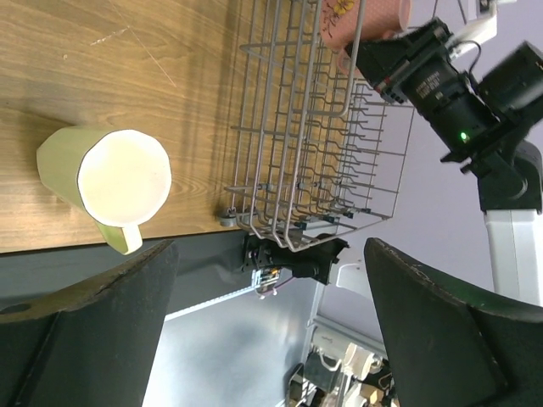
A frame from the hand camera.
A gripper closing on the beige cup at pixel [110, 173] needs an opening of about 103 millimeters.
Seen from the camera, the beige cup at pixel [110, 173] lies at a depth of 307 millimeters.
